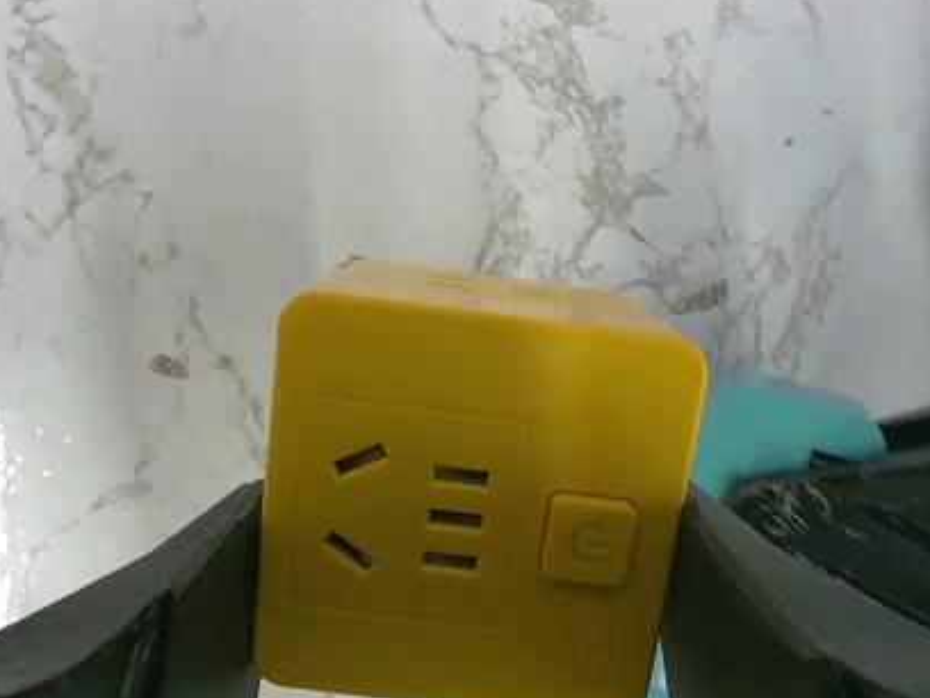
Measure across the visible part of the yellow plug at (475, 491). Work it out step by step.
Physical size ≈ 5.6 cm
Opposite edges: (268, 467), (678, 515)
Size in the image = √((678 - 268)² + (515 - 467)²) = 413 px
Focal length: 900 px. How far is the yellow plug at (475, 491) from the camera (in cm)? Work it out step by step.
Depth = focal length · physical size / size in the image = 900 · 5.6 / 413 = 12.2 cm
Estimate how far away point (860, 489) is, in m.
0.231
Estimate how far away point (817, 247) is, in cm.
33.9
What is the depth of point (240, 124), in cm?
25.8
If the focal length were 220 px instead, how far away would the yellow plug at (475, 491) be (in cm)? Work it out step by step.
Depth = focal length · physical size / size in the image = 220 · 5.6 / 413 = 3.0 cm
